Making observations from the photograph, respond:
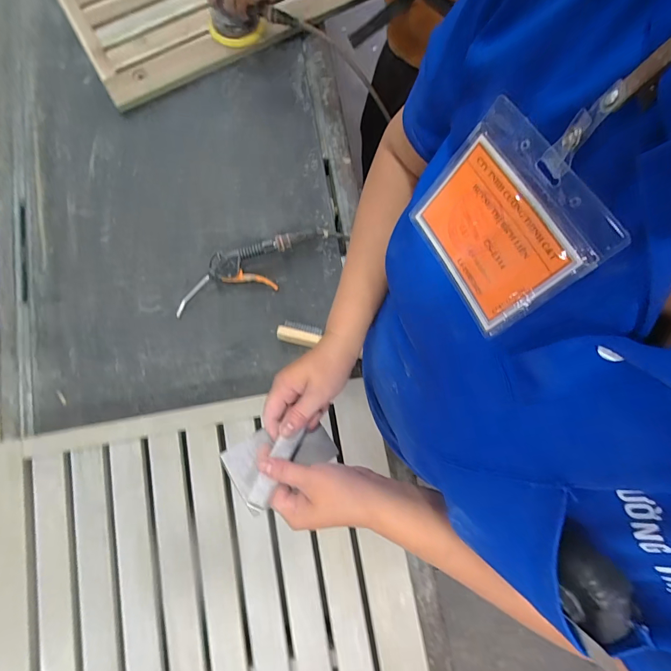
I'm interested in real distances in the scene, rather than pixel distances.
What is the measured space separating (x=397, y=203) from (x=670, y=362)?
0.296 m

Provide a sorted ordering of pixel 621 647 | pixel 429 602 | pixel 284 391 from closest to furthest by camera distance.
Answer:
pixel 621 647, pixel 284 391, pixel 429 602

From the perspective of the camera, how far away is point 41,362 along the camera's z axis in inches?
27.24

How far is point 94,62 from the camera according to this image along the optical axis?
789 mm

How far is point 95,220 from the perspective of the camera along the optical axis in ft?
2.419

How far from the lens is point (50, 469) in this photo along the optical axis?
1.969 ft

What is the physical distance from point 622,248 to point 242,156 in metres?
0.756

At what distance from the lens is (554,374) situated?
18.5 centimetres

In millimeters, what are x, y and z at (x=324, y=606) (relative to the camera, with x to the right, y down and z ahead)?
(-18, 435, 603)

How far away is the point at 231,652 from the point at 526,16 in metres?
0.785

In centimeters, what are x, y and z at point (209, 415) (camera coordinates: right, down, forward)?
(-20.1, 12.9, 60.2)

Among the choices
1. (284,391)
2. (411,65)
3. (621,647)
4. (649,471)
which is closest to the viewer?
(649,471)

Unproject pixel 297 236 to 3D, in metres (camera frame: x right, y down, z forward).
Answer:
(-0.068, -0.179, 0.677)

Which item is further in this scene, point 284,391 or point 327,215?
point 327,215

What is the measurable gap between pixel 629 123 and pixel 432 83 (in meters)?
0.173

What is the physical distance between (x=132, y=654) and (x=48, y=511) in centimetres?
25.5

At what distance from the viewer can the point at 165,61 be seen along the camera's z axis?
76.5 cm

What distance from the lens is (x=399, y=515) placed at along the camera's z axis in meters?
0.336

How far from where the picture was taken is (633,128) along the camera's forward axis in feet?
0.485

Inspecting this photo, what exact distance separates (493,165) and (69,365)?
76.6 centimetres

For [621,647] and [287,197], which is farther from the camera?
[287,197]

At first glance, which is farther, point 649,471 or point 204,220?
point 204,220

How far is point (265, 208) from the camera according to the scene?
745mm
